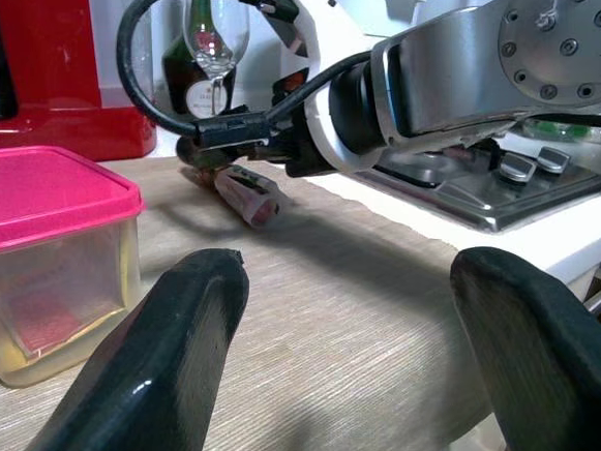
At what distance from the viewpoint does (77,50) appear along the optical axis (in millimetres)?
362

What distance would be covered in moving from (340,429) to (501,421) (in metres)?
0.097

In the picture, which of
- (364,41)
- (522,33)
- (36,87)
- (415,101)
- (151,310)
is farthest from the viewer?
(36,87)

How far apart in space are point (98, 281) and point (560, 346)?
0.502 feet

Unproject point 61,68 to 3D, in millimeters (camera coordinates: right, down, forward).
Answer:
(-203, -133, 361)

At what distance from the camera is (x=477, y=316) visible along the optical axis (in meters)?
0.088

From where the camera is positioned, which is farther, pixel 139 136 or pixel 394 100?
pixel 139 136

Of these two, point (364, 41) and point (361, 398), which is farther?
point (364, 41)

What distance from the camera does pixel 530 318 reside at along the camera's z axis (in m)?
0.068

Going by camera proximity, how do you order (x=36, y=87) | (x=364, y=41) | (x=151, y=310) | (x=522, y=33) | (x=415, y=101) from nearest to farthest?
(x=151, y=310), (x=522, y=33), (x=415, y=101), (x=364, y=41), (x=36, y=87)

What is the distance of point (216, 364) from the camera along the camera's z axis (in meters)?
0.081

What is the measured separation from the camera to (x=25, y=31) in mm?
340

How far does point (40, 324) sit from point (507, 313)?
152 mm

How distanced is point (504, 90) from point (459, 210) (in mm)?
189

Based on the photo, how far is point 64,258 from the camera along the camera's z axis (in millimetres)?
147

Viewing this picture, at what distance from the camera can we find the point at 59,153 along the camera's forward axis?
204mm

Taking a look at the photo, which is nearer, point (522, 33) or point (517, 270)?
point (517, 270)

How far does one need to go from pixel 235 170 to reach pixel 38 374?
0.204 m

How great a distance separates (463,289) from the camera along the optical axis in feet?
0.312

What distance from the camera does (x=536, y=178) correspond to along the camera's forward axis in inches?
16.76

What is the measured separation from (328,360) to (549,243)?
0.233m

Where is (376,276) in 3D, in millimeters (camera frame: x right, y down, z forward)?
(44, 30, 244)

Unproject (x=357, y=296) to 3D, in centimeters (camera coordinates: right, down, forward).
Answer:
(3.0, 3.8, 22.3)
